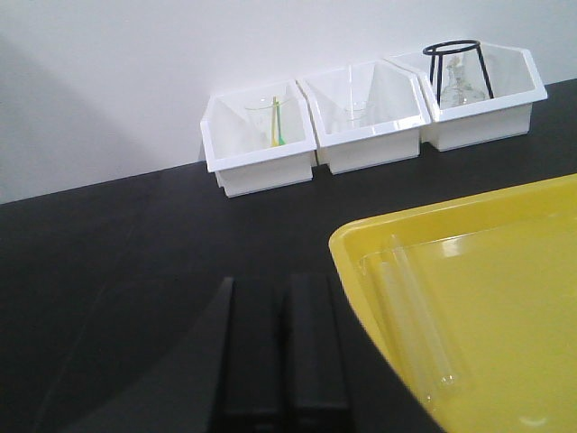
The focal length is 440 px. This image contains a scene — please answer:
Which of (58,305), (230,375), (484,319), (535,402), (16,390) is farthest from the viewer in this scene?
(58,305)

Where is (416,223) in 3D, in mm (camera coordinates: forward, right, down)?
(442, 134, 24)

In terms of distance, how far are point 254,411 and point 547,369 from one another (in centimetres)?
29.2

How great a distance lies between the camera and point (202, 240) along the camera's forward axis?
554 mm

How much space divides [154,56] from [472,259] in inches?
23.95

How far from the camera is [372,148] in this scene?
0.634m

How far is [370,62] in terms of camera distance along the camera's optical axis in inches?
31.16

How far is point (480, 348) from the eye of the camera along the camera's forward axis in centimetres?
31.8

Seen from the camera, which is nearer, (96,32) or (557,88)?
(96,32)

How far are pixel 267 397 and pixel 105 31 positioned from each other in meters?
0.792

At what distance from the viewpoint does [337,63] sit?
794 millimetres

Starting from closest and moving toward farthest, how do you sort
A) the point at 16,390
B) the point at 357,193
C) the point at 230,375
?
the point at 230,375 → the point at 16,390 → the point at 357,193

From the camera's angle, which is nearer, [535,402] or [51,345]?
[535,402]

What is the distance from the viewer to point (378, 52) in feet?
2.599

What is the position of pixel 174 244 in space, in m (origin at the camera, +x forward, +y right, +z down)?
(0.556, -0.133, 0.057)

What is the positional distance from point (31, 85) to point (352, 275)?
26.80 inches

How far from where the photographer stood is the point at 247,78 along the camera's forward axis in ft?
2.598

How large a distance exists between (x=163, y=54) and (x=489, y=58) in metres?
0.533

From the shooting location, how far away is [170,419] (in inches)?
2.45

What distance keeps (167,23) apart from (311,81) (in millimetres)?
263

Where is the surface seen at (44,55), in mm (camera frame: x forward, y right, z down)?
(750, -397, -242)

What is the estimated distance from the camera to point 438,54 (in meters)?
0.655
